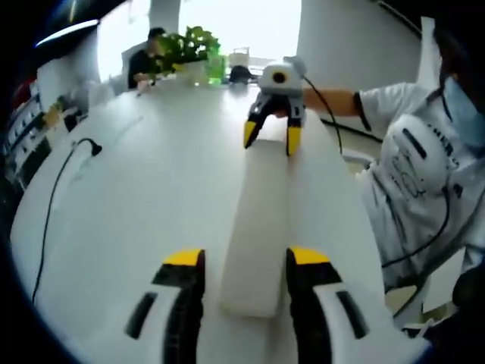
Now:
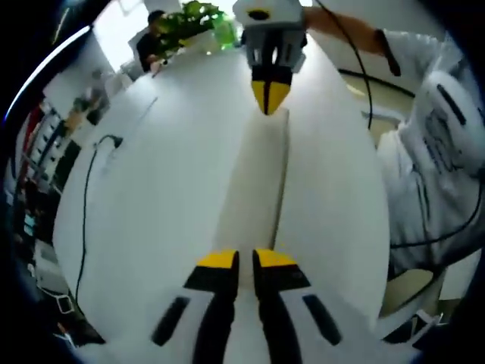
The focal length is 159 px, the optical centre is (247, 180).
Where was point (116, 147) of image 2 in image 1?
[93, 155]
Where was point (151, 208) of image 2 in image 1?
[129, 226]
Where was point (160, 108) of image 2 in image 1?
[144, 126]
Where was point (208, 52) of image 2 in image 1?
[196, 83]
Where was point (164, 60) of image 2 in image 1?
[152, 81]
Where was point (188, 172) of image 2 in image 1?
[175, 194]
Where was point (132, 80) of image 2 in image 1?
[116, 94]
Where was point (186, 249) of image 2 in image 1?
hidden
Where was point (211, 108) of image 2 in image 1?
[200, 135]
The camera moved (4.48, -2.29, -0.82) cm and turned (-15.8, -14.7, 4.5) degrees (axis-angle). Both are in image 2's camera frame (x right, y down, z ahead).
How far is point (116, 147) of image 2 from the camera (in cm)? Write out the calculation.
Same point in image 1: (93, 155)
Lens distortion: too large to triangulate
Depth by eye ≈ 33.3 cm
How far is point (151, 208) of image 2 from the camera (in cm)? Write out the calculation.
Same point in image 1: (129, 226)
Lens distortion: too large to triangulate
Depth by eye ≈ 21.4 cm
